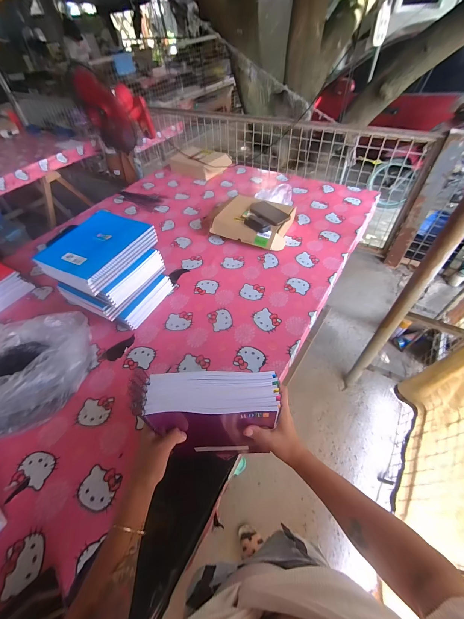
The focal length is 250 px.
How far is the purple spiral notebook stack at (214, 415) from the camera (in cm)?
47.0
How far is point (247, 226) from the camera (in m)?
1.011
